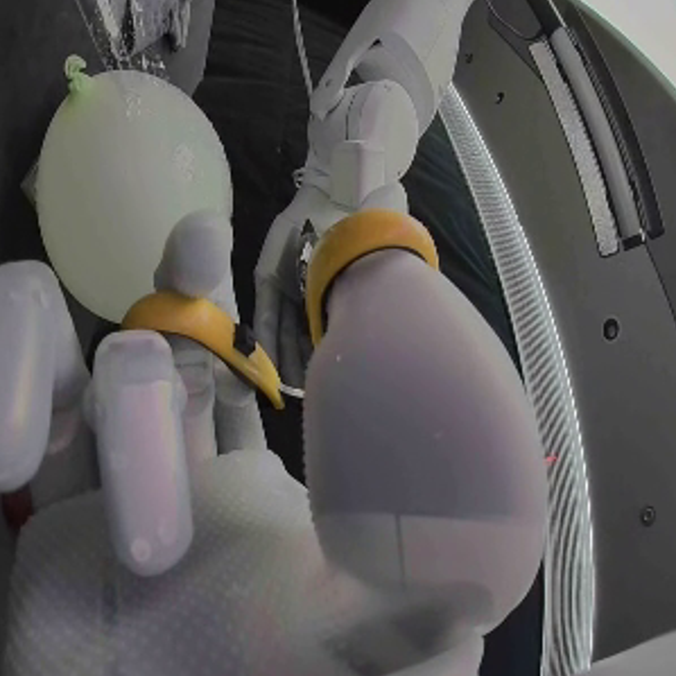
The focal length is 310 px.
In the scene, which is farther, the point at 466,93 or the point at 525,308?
the point at 466,93

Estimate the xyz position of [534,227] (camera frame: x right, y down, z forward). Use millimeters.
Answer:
(1101, -449, 1486)

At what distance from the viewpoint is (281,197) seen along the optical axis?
99.8 centimetres

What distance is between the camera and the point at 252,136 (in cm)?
103.6

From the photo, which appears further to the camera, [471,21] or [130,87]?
[471,21]

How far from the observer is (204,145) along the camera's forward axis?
0.178 m

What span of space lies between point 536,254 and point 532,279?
10.8 cm

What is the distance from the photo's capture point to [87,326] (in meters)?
0.290

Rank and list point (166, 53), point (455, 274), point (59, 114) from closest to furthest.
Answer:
point (59, 114) → point (166, 53) → point (455, 274)

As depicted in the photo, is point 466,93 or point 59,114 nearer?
point 59,114

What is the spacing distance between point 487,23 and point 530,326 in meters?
1.831

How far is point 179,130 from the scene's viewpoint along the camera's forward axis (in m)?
0.155

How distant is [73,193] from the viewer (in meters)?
0.122

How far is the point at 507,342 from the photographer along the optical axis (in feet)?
4.920

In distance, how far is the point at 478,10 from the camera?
1.785 meters

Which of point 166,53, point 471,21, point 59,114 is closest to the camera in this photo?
point 59,114

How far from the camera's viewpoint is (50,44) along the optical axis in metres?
0.104

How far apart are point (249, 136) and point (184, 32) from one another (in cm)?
73.7

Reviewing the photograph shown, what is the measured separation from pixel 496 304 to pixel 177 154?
173.3cm

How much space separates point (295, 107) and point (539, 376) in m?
1.586

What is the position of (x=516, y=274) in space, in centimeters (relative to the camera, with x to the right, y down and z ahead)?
(100.9, -25.7, 157.6)

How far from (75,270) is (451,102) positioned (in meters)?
2.620

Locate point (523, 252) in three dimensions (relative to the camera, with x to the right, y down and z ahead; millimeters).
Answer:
(1047, -352, 1546)
